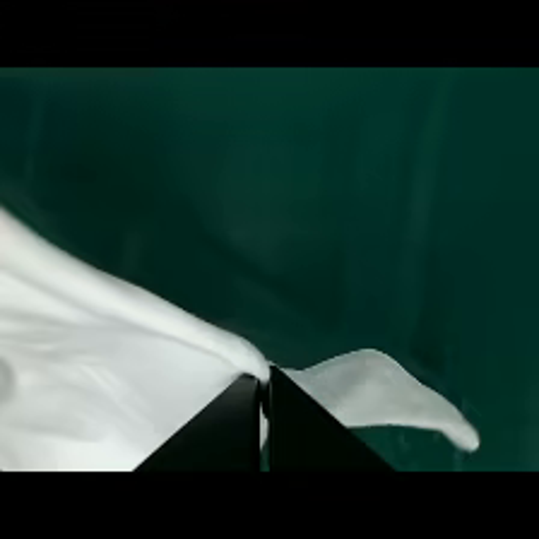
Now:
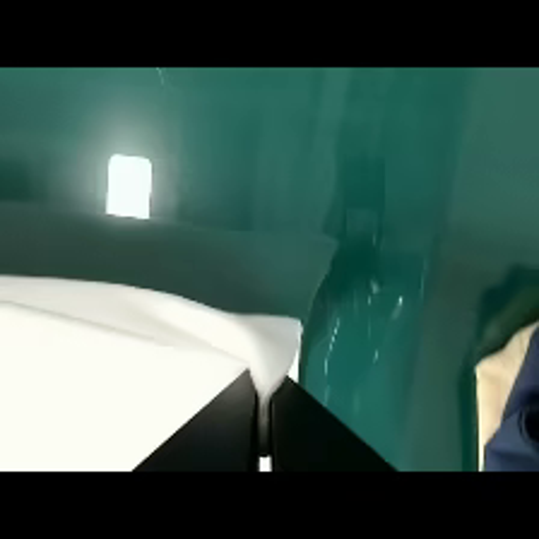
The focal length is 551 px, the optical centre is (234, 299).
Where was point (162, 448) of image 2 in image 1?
on the gripper
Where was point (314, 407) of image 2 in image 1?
on the gripper
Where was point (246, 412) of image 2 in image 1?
on the gripper
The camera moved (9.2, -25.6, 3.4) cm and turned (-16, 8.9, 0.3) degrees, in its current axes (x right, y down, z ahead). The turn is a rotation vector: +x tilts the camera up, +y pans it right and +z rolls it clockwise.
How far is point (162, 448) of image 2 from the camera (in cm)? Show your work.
Same point in image 1: it moves with the camera, so can't triangulate
Depth ≈ 11.3 cm
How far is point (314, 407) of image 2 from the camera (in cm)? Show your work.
Same point in image 1: it moves with the camera, so can't triangulate
Depth ≈ 13.3 cm
